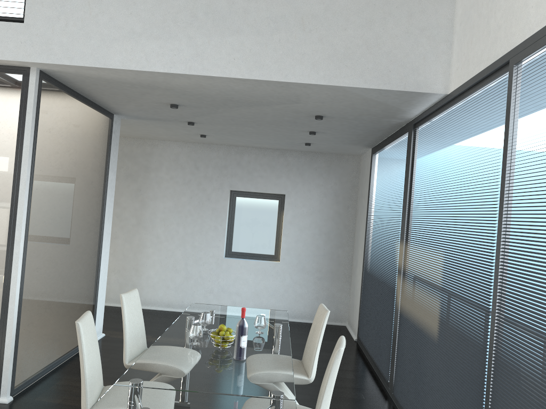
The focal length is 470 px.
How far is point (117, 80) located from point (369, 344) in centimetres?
408

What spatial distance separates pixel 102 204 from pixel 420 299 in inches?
144

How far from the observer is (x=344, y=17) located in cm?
366

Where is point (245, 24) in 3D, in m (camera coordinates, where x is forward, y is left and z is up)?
(3.67, 0.22, 1.40)

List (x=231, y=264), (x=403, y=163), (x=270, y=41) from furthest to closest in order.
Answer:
1. (x=231, y=264)
2. (x=403, y=163)
3. (x=270, y=41)

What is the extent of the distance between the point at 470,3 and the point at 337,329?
5.09 meters

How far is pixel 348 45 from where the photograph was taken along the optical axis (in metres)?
3.65

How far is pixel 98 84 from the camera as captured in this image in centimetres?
422

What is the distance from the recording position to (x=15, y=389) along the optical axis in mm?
3901

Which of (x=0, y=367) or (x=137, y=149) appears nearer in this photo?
(x=0, y=367)

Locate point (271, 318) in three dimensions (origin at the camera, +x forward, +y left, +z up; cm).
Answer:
(425, 2, -102)

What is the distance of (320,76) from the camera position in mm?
3648

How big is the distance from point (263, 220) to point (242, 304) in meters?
1.38

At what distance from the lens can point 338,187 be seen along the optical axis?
7.53m

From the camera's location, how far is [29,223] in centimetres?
393

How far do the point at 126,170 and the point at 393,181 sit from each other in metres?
4.37

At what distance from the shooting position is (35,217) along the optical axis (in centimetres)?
401

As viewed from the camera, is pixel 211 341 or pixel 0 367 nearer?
pixel 211 341

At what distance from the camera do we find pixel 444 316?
131 inches

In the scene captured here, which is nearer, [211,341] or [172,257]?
[211,341]

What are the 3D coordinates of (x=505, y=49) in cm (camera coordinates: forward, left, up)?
(272, -134, 90)

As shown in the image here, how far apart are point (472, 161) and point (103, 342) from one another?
4535 mm

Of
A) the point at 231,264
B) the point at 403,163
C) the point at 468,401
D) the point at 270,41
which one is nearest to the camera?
the point at 468,401
